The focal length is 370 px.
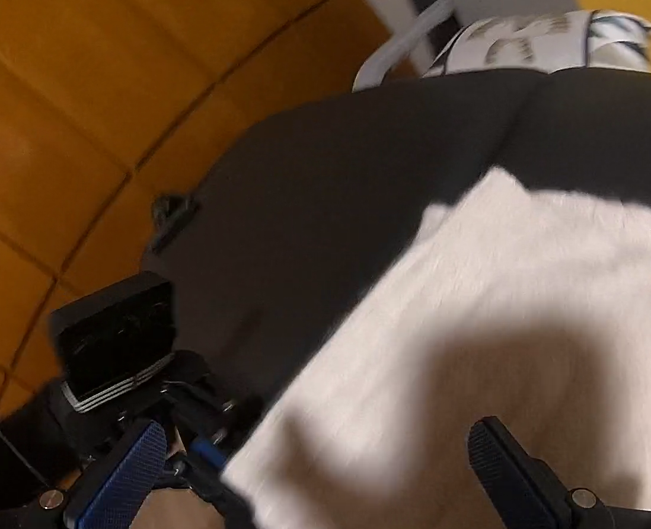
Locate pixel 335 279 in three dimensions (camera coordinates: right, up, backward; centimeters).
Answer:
(0.9, -1.3, -32.0)

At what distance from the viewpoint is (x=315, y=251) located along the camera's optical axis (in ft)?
1.199

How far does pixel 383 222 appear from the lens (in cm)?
32.9

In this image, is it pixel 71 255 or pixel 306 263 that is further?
pixel 71 255

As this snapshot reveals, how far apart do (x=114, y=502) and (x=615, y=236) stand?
0.266 meters

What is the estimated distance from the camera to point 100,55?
2.694ft

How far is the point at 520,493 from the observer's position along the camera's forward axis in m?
0.065

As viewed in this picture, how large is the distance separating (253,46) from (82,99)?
0.584 m

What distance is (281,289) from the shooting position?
1.193 feet

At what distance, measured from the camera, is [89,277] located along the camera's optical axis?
0.945 m

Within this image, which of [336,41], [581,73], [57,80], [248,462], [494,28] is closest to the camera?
[248,462]

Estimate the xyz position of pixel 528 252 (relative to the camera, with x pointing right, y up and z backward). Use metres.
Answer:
(0.129, 0.011, -0.207)

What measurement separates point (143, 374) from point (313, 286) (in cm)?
18.4

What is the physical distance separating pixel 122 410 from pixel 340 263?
0.221m

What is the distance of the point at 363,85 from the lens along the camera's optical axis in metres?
0.720

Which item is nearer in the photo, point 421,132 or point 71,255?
point 421,132

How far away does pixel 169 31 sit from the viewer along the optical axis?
0.920 metres
